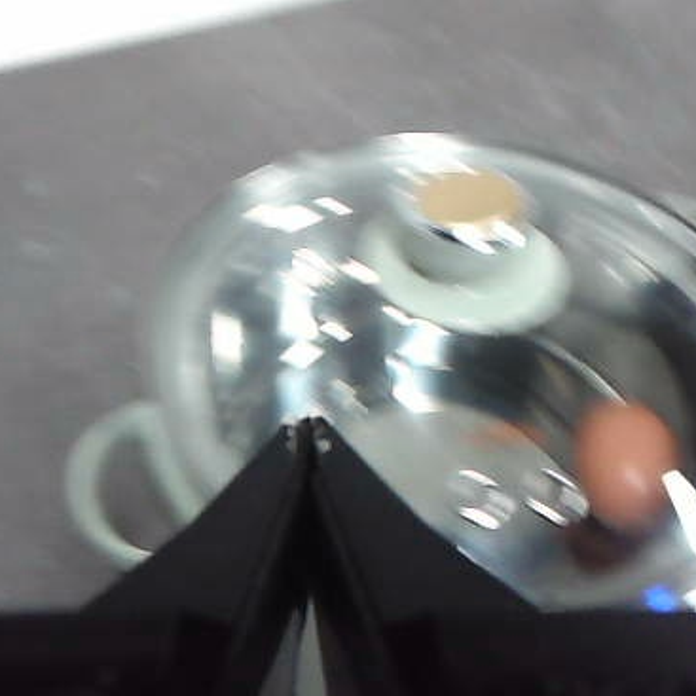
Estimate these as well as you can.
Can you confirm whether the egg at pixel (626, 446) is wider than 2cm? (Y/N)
Y
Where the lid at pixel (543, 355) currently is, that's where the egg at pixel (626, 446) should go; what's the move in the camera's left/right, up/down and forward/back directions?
1.6cm left, 3.0cm up and 6.0cm forward
